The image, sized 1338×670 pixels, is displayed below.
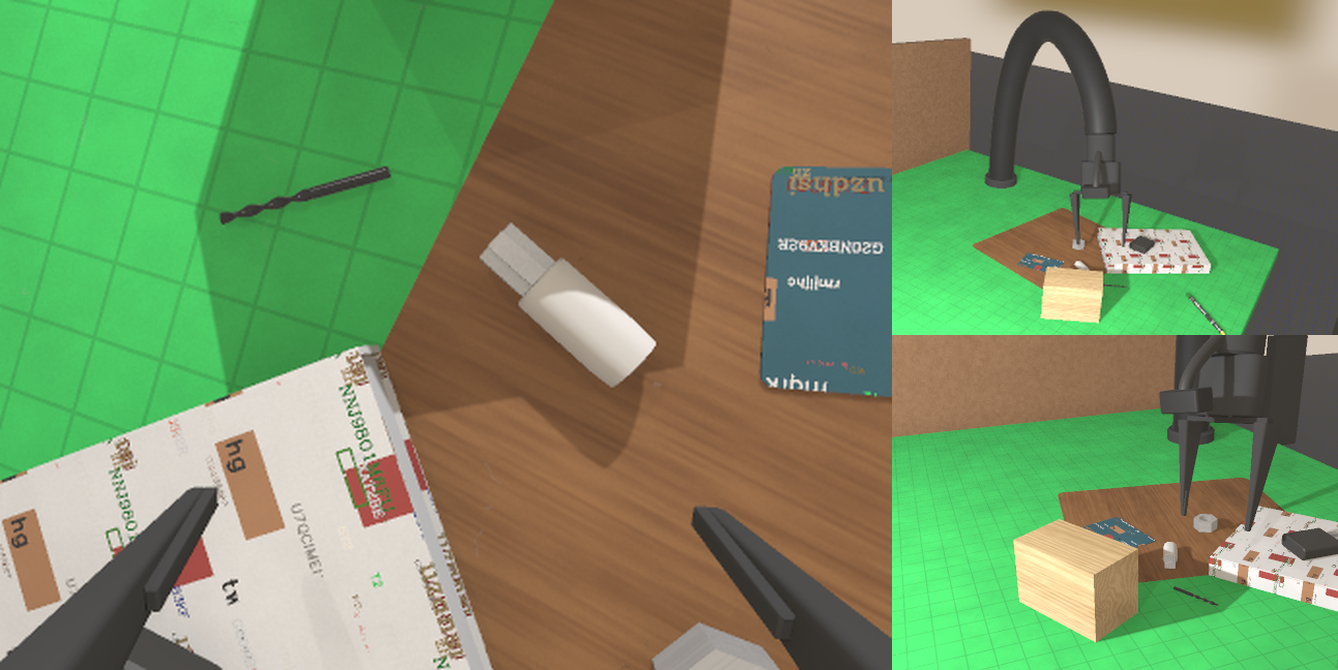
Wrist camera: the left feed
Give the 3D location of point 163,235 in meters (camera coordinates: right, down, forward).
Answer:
(-0.085, -0.030, 0.180)

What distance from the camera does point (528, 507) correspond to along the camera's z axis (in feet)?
0.55

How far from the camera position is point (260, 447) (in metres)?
0.15

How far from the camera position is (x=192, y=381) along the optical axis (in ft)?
0.59

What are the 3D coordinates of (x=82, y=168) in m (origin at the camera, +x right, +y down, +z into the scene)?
(-0.113, -0.051, 0.183)

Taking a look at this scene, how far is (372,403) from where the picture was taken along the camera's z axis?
0.488 feet

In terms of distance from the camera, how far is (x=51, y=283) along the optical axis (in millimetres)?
184

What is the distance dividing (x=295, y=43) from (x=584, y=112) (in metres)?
0.09

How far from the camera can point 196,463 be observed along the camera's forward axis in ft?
0.51

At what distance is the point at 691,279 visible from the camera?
163mm

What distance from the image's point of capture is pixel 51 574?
0.520ft

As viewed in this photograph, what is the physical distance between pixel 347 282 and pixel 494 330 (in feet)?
0.14

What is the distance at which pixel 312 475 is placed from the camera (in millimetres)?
150

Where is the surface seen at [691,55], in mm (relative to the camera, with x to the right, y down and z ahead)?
(62, -71, 163)
